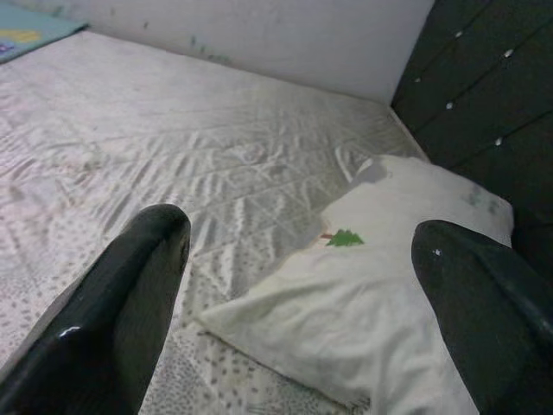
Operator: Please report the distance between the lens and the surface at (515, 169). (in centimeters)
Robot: About 75.5 centimeters
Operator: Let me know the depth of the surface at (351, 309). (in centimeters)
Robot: About 37.4 centimeters
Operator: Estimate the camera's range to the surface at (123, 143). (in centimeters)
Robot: About 73.4 centimeters
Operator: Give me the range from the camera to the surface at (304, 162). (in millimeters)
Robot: About 863 millimeters
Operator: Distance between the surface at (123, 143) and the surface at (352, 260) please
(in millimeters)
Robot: About 560 millimeters
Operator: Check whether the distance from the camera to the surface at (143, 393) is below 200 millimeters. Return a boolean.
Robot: True
